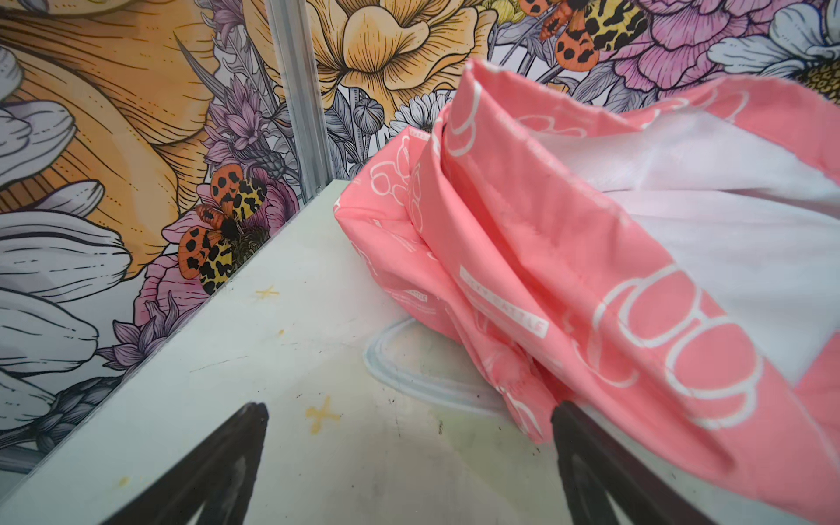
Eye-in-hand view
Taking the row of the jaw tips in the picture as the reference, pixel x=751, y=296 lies above it.
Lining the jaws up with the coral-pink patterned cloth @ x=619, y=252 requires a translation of 6.4 cm to the right and 4.8 cm up.
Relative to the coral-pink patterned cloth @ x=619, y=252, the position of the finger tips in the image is lower.
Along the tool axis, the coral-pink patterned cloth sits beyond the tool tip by 1.7 cm.
